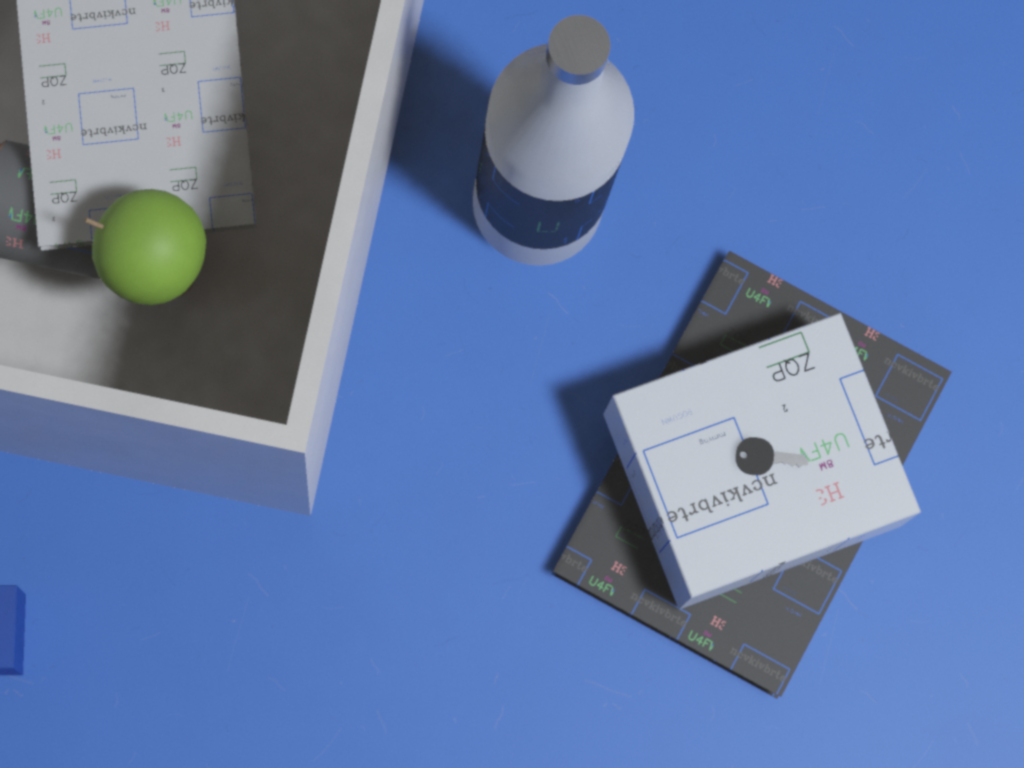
**Question:** Any idea how far pixel x=858, y=454 is from the bottle seen at x=552, y=145? Answer in a sentence.
**Answer:** That's roughly 0.26 metres.

**Question:** Is the box seen at x=780, y=507 less than 2 metres out from the lens?
**Answer:** yes

**Question:** Camera distance of pixel x=817, y=361? Tell me briefly.
**Answer:** Somewhere near 1.56 metres.

**Question:** Tell me how far into the scene the key seen at x=763, y=457 sits, measured from the camera. Answer in a sentence.
**Answer:** It's about 1.54 metres away.

**Question:** For this image, determine the depth of the bottle seen at x=552, y=145. Tell me briefly.
**Answer:** Close to 1.43 metres.

**Question:** Say the depth of pixel x=96, y=214. Tell me briefly.
**Answer:** Maybe 1.55 metres.

**Question:** camera to pixel x=324, y=330 distance pls
Tell me briefly.
**Answer:** 1.40 metres.

**Question:** How far back from the lens is pixel x=46, y=23? Answer in a sentence.
**Answer:** It's roughly 1.56 metres from the lens.

